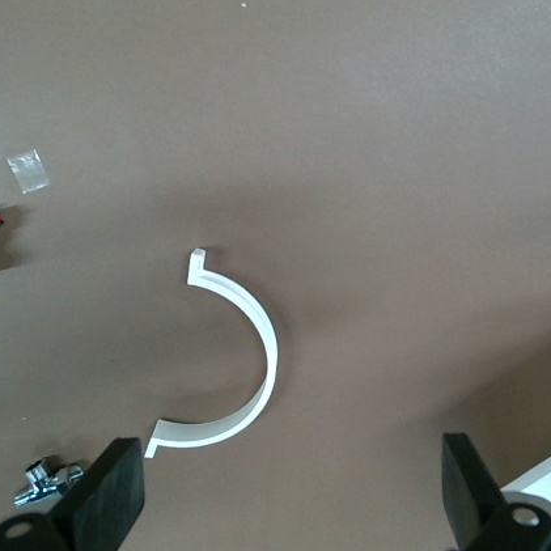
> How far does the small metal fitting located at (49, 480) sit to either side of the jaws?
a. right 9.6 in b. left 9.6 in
b
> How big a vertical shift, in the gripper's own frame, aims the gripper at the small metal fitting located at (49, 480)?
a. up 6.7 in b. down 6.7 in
b
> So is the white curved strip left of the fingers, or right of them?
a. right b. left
b
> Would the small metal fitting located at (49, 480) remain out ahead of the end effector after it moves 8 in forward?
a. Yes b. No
a
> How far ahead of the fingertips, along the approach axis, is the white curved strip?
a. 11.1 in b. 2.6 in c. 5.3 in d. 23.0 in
a
